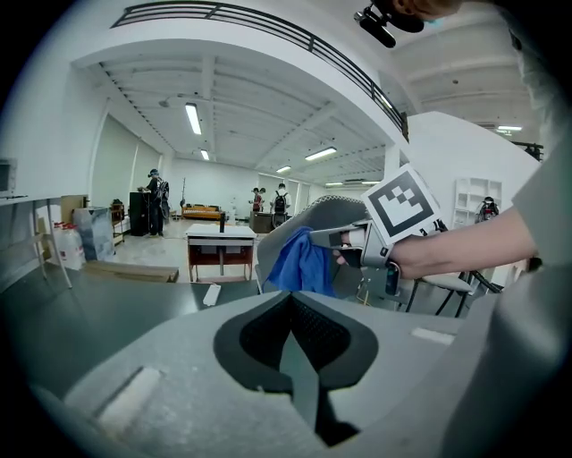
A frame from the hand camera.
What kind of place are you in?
A large, white-walled indoor workspace.

Which object lies further away from the lens, the spot at (297, 110) or the cloth @ (302, 264)?
The spot at (297, 110).

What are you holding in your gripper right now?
Nothing that I can see.

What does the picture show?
A wide fisheye view of a large white room where a person's arm reaches in with a marker-tagged device beside a blue cloth near a grey chair, with tables and several figures in the background.

